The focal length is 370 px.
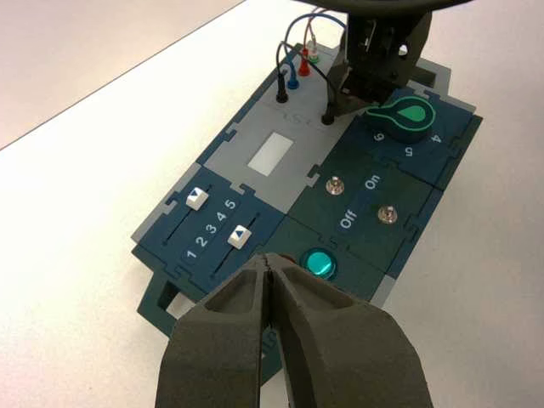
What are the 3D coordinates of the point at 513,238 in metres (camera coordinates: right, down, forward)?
(0.257, 0.037, 0.412)

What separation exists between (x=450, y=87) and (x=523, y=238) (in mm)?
221

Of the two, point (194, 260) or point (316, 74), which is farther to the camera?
point (316, 74)

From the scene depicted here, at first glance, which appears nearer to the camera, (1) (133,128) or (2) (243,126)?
(2) (243,126)

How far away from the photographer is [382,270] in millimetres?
318

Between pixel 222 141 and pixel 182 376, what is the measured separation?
1.077 feet

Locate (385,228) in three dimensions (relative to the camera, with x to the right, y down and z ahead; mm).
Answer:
(99, 22, 335)

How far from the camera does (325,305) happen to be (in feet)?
0.301

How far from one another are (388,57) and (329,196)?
0.130 metres

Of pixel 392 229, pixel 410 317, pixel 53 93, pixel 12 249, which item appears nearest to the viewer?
pixel 392 229

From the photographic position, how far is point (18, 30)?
19.36 inches

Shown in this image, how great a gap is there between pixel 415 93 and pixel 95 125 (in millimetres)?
406

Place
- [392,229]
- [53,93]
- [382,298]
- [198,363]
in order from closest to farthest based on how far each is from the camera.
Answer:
[198,363], [382,298], [392,229], [53,93]

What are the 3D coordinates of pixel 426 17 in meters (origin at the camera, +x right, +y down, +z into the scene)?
(0.123, -0.149, 0.305)

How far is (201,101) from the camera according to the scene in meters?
0.510

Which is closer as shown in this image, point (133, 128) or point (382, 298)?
point (382, 298)

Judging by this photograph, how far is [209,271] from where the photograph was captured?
12.54 inches

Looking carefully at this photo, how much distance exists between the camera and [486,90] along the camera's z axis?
507 mm

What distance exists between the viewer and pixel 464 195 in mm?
436

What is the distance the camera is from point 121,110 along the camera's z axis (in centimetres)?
50.6

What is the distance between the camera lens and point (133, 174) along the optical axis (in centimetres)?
45.9

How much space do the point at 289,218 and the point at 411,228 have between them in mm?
107
